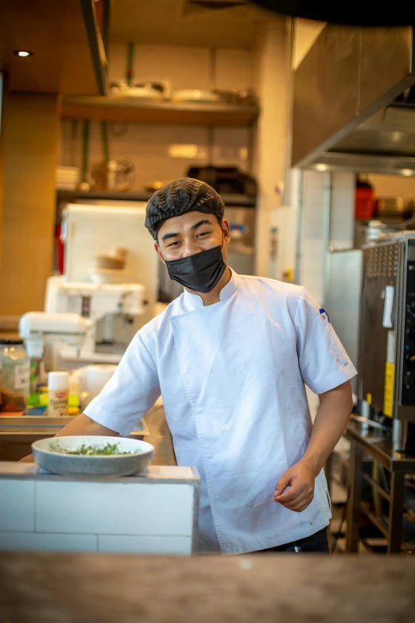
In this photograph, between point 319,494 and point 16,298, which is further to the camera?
point 16,298

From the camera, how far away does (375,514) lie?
8.91ft

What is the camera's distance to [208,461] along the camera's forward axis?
5.18 ft

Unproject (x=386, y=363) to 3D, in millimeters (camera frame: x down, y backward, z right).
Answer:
(198, -2568, 686)

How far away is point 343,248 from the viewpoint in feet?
15.1

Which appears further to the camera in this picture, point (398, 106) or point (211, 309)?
point (398, 106)

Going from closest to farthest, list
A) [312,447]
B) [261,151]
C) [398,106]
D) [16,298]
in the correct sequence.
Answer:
[312,447]
[398,106]
[16,298]
[261,151]

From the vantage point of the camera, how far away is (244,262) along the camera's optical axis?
237 inches

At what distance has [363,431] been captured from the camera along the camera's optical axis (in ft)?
9.10

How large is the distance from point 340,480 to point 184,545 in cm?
315

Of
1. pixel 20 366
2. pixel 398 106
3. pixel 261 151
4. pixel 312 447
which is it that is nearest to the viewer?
pixel 312 447

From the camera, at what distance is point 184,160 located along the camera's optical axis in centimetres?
658

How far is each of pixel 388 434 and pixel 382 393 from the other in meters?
0.22

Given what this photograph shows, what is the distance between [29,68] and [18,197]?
1240 mm

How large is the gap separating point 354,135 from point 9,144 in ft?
8.23

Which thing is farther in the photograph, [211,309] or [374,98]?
[374,98]

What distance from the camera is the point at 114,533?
1.03 m

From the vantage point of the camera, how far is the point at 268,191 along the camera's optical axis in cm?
583

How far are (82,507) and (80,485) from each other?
0.03 meters

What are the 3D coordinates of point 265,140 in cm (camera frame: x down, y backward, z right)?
(-148, -581, 51)

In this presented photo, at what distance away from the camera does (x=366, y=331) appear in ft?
9.46

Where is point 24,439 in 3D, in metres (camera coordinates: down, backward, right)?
(0.38, -2.01, -0.55)

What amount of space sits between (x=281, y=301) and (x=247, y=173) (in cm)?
507
